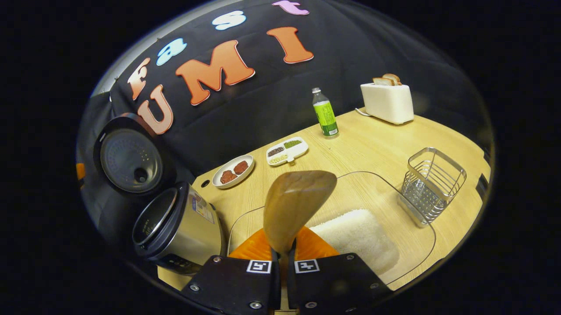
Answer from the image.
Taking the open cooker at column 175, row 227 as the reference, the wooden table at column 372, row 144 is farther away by 20.9 cm.
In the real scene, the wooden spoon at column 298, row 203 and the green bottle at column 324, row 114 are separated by 43.4 cm, point to point.
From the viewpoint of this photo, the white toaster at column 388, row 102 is 33.4 cm away.
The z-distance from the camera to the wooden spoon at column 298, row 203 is 7.1 cm.
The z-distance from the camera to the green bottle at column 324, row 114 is 43.2 cm.
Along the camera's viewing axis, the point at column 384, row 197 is 20.4 cm out.
